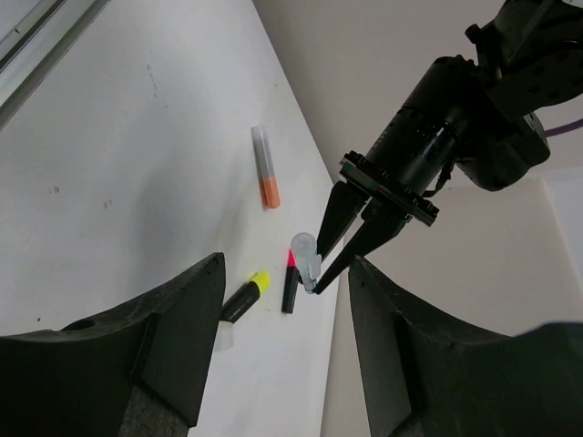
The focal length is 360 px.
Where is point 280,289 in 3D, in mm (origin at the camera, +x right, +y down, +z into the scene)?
(-30, 113, 553)

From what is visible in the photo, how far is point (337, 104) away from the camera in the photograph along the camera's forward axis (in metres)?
0.71

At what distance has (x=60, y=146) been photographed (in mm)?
243

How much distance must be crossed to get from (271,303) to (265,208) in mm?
138

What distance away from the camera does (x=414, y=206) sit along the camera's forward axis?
0.827ft

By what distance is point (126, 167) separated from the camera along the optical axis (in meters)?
0.29

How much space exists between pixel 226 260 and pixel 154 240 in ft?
0.38

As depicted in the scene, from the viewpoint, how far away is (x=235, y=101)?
1.501 feet

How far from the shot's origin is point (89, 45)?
268mm

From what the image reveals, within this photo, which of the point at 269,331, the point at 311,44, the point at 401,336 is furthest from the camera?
the point at 311,44

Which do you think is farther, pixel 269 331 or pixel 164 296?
pixel 269 331

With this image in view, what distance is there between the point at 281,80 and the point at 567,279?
64.9 centimetres

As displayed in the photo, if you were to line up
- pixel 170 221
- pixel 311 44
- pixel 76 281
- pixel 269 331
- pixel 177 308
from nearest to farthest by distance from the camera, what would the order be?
pixel 177 308
pixel 76 281
pixel 170 221
pixel 269 331
pixel 311 44

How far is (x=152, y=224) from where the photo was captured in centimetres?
31.7

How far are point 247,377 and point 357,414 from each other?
34.7 centimetres

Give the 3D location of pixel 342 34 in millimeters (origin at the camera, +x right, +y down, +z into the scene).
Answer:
(72, -301, 589)

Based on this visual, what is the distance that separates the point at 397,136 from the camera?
0.912 feet

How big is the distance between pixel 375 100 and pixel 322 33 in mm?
171

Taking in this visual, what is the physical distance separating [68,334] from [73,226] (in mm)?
216

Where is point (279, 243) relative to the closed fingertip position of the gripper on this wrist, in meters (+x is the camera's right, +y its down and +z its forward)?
(-0.026, 0.024, 0.408)

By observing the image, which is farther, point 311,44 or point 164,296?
point 311,44

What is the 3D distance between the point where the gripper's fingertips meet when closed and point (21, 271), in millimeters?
179

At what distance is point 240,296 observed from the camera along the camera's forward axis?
1.392ft

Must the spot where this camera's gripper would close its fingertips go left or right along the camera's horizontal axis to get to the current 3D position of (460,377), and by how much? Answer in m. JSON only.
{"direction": "right", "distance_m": 0.029}

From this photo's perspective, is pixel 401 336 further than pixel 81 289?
No

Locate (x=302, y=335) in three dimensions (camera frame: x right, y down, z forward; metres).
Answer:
(0.006, 0.210, 0.628)

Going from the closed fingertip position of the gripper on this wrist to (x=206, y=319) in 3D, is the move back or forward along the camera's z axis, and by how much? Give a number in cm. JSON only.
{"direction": "back", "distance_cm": 2.8}
